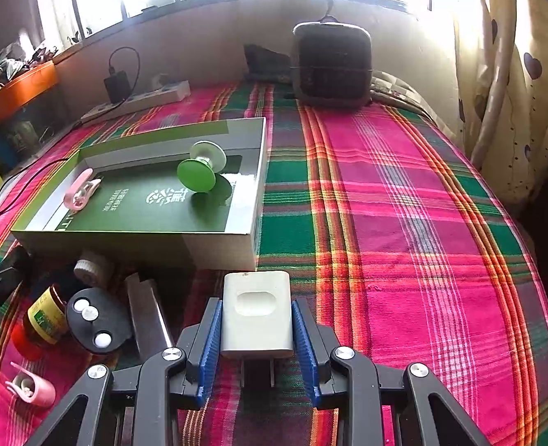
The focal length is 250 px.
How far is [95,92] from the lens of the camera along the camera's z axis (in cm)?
47.4

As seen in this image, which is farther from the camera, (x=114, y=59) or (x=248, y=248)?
(x=114, y=59)

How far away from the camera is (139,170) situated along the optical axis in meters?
0.246

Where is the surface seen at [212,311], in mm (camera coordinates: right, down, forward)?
(-26, 38, 102)

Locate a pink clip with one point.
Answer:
(32, 390)

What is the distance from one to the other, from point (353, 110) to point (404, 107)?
0.117m

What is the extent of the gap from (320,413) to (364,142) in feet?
0.873

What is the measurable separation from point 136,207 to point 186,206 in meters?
0.051

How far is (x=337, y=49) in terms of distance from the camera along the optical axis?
0.924 feet

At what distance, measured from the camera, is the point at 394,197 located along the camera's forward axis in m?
0.199

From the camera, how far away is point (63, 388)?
9.1 centimetres

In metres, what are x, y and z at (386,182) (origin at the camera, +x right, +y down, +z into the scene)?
(0.104, -0.039, 0.215)

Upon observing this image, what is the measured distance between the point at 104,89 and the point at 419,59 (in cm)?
76.0

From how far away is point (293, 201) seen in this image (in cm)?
19.9

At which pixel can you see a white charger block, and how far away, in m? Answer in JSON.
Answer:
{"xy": [257, 316], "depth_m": 0.106}

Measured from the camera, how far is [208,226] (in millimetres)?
181

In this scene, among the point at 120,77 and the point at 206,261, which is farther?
the point at 120,77

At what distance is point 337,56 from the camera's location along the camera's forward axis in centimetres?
28.8

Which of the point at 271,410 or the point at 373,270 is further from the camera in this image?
the point at 373,270
